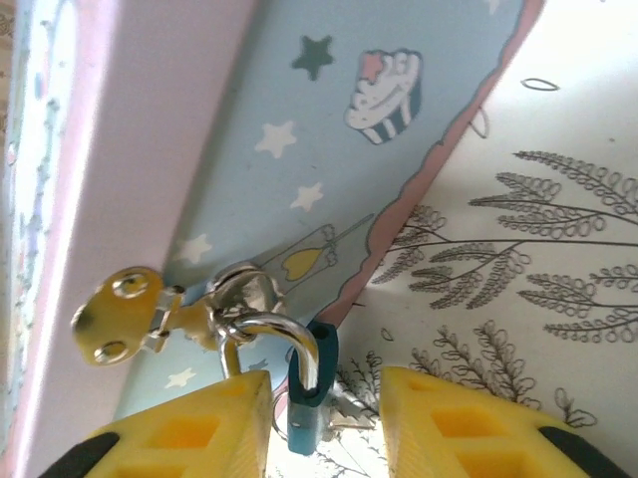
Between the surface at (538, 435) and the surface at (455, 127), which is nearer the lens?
the surface at (538, 435)

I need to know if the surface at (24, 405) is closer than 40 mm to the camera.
no

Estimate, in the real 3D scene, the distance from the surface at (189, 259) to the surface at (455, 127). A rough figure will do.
about 63 mm

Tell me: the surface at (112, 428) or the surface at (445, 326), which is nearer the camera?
the surface at (112, 428)

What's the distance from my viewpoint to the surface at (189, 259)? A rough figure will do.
about 72 mm

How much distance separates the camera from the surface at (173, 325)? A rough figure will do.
about 78 mm

